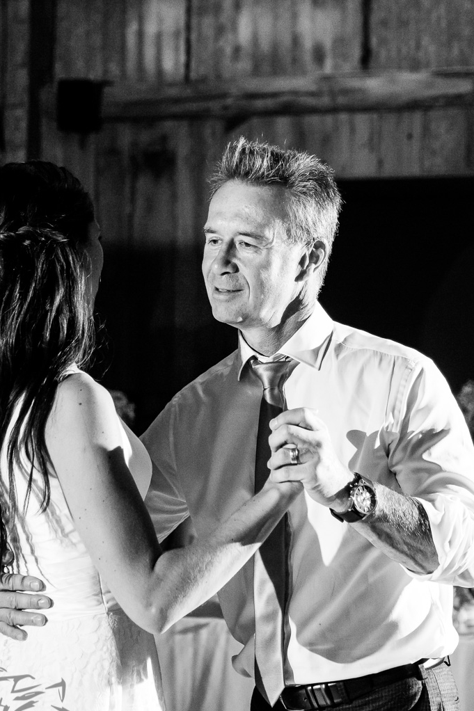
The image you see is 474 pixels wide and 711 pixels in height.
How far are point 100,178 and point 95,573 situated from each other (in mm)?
5559

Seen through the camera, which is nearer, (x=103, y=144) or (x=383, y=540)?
(x=383, y=540)

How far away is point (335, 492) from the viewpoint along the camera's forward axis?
5.25ft

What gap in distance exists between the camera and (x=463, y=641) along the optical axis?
2.62m

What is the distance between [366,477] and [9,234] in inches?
27.5

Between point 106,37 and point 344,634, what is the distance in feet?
18.9

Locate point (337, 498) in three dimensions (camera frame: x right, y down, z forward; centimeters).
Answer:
(15, 22, 161)

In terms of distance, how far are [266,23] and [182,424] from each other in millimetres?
5024

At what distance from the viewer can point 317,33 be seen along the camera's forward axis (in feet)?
21.2

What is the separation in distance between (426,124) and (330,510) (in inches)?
195

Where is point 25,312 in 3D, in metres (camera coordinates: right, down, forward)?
(-0.33, -0.07, 1.67)

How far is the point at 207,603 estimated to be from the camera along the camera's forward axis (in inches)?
120

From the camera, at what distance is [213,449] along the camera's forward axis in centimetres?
202

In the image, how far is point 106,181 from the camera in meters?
7.02

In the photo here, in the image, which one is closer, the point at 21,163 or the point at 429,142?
the point at 21,163

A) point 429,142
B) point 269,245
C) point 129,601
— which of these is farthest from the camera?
point 429,142

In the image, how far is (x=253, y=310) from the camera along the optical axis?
6.48ft

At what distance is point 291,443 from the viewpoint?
62.3 inches

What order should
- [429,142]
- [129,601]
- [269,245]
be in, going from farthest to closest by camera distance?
[429,142] > [269,245] > [129,601]

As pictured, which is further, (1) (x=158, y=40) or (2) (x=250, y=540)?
(1) (x=158, y=40)

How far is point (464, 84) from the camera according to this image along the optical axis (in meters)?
6.14

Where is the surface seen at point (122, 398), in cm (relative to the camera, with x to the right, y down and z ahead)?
(-44, 17, 414)

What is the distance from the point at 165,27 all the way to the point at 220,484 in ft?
17.5
